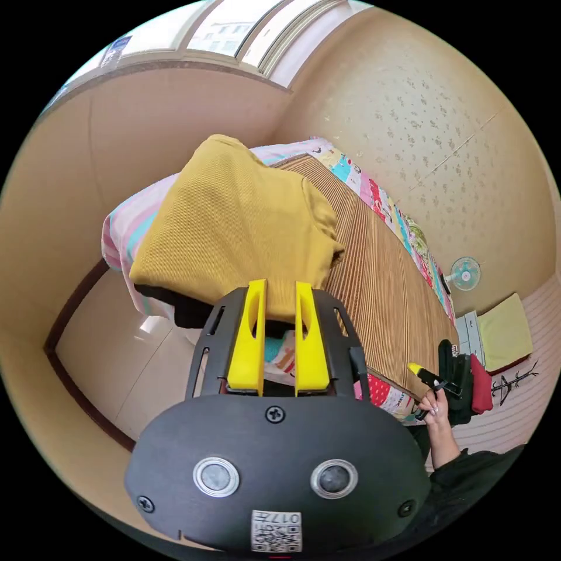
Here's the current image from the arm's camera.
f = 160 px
Input: From where the camera sits, does the spot at pixel (x=401, y=412) lie nearer than the spot at pixel (x=369, y=153)?
Output: Yes.
Input: Is the spot at pixel (x=426, y=252) more remote from the camera than the spot at pixel (x=390, y=353)?
Output: Yes.
Input: Between the spot at pixel (x=426, y=252) and the spot at pixel (x=372, y=301), how far is it, in centimeters? Digits only.
Output: 151.0
Input: What's the camera depth reading for the spot at pixel (x=340, y=220), in centimeters? Digits only.
Output: 57.7
Input: How far is the spot at pixel (x=404, y=283) from me, looking through this camera, in centimeters? Digits only.
Output: 68.1
Input: Compute the depth of the spot at pixel (x=372, y=301) in camera coordinates. I need it in centimeters. Digits only.
Output: 46.6
